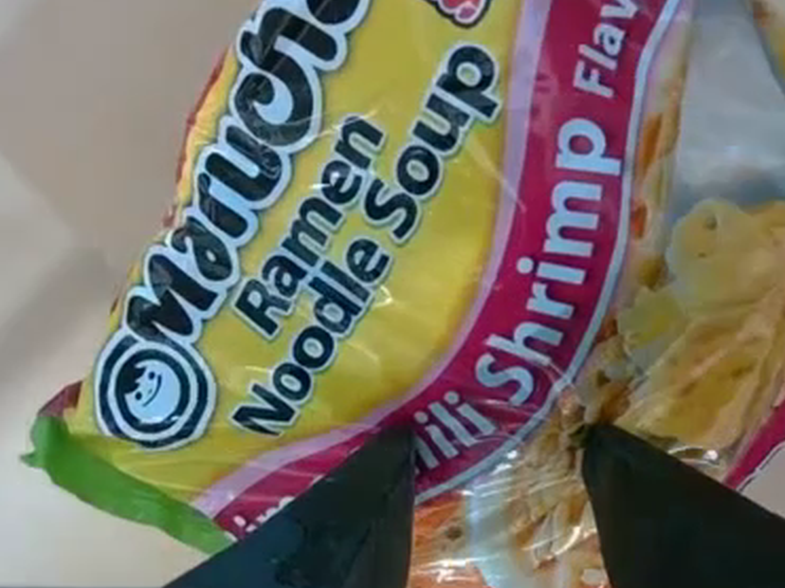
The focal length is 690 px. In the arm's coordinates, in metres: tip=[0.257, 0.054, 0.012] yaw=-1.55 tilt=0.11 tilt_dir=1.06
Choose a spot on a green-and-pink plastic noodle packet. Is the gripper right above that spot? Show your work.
Green-and-pink plastic noodle packet: at (538, 303)
Going straight down, the gripper lands at: (501, 449)
Gap right in the image ≈ 0.005 m
Gap up in the image ≈ 0.025 m
Image right, in the arm's axes = (cos(yaw), sin(yaw)) = (cos(-1.55), sin(-1.55)) = (0.021, -1.000)
Image up, in the arm's axes = (-sin(yaw), cos(yaw)) = (1.000, 0.021)
Move = gap right * image right + gap up * image up = 0.005 * (0.021, -1.000) + 0.025 * (1.000, 0.021) = (0.025, -0.004) m
Target = tip + move = (0.257, 0.054) + (0.025, -0.004) = (0.282, 0.050) m
Distance to move = sqrt(0.025^2 + (-0.004)^2) = 0.025 m
Lined up (within 0.02 m)? 0.025 >= 0.02, so no
